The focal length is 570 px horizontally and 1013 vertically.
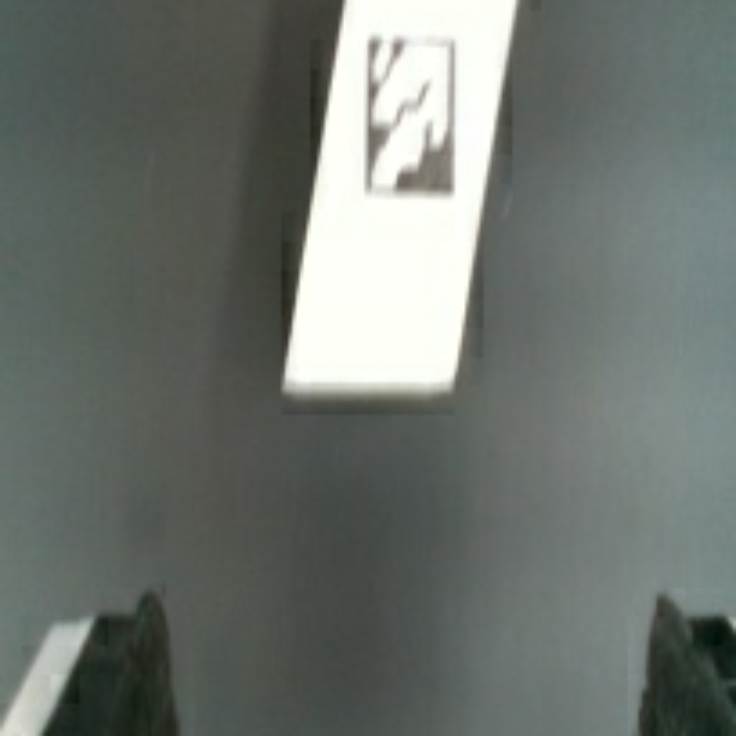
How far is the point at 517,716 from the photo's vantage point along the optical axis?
0.15 metres

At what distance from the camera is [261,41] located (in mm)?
155

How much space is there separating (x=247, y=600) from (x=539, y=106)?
0.11 meters

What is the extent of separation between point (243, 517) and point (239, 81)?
0.217ft

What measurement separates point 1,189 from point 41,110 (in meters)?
0.01

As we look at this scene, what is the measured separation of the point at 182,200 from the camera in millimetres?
152

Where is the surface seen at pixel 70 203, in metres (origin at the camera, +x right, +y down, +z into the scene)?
(-0.078, -0.024, 0.151)

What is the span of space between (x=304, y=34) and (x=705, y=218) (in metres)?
0.12

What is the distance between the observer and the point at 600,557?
0.505 feet

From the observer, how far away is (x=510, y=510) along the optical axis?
0.15 meters

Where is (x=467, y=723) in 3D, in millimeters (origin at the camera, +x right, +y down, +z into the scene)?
(26, 52, 149)

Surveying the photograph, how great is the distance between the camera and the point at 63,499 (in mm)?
147

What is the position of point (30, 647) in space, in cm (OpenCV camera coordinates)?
(-8.4, 3.9, 14.4)

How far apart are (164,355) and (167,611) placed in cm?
3.7

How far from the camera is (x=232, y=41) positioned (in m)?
0.15

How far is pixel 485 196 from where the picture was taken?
15.7 centimetres

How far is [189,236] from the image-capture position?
0.15 m
